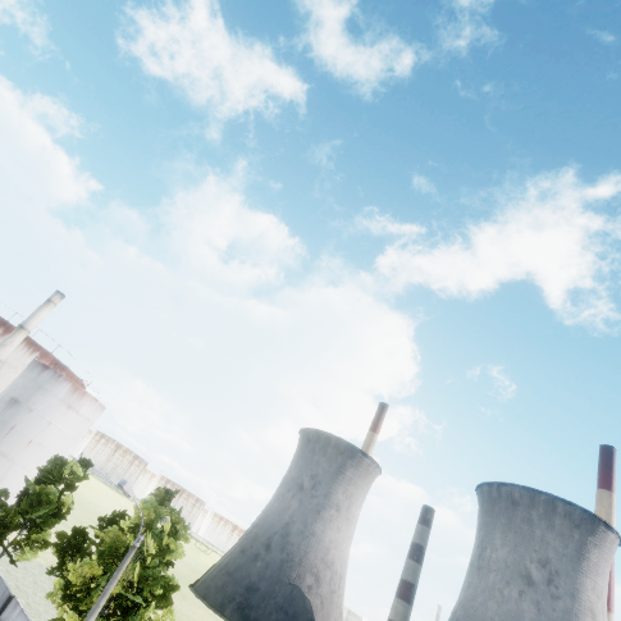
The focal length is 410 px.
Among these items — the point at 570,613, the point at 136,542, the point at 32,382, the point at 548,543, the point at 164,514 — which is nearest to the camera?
the point at 136,542

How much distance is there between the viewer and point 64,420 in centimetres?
5713

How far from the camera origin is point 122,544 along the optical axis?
22.6m

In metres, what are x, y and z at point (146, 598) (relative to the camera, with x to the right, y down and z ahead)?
(-8.07, 13.85, 20.76)

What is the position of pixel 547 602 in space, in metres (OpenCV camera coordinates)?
(37.76, 46.44, 71.96)

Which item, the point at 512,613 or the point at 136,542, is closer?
the point at 136,542

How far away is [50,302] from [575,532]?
93877mm

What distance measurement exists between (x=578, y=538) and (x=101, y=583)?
84.3 meters

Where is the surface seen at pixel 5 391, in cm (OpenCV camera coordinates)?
(-4314, 1106, 5685)

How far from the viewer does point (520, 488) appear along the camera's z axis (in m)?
82.6

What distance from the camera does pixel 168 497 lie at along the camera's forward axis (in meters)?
23.4

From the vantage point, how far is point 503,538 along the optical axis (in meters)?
80.3

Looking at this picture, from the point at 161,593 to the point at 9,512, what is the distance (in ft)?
38.9

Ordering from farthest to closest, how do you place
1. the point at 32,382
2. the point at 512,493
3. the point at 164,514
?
1. the point at 512,493
2. the point at 32,382
3. the point at 164,514

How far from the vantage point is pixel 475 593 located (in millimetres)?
77845

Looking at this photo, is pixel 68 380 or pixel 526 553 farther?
pixel 526 553

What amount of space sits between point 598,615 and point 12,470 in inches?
3615

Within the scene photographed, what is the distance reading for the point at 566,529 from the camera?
77326 mm

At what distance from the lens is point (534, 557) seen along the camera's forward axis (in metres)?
76.1

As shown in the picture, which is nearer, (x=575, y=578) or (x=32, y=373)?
(x=32, y=373)

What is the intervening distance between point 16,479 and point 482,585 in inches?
3025

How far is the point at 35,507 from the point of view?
2810cm

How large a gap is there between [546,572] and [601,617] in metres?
9.85
